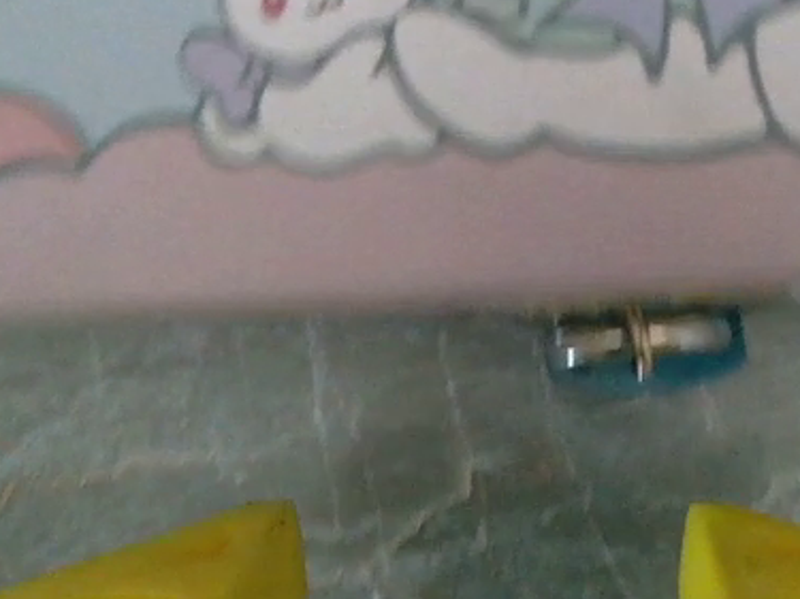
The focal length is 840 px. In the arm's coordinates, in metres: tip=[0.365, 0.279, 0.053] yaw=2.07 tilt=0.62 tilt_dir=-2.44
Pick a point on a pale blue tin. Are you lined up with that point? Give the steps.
Pale blue tin: at (444, 45)
Going straight down, the gripper lands at: (527, 493)
Offset right in the image ≈ 0.002 m
Offset up in the image ≈ 0.043 m
Image right, in the arm's axes = (cos(yaw), sin(yaw)) = (cos(2.07), sin(2.07)) = (-0.479, 0.878)
Image up, in the arm's axes = (-sin(yaw), cos(yaw)) = (-0.878, -0.479)
Move = offset right × image right + offset up × image up = 0.002 × (-0.479, 0.878) + 0.043 × (-0.878, -0.479) = (-0.039, -0.019) m
Goal = tip + move = (0.365, 0.279) + (-0.039, -0.019) = (0.326, 0.260) m
Distance to move = √((-0.039)² + (-0.019)²) = 0.043 m
Lined up (within 0.02 m)? 0.043 ≥ 0.02, so no
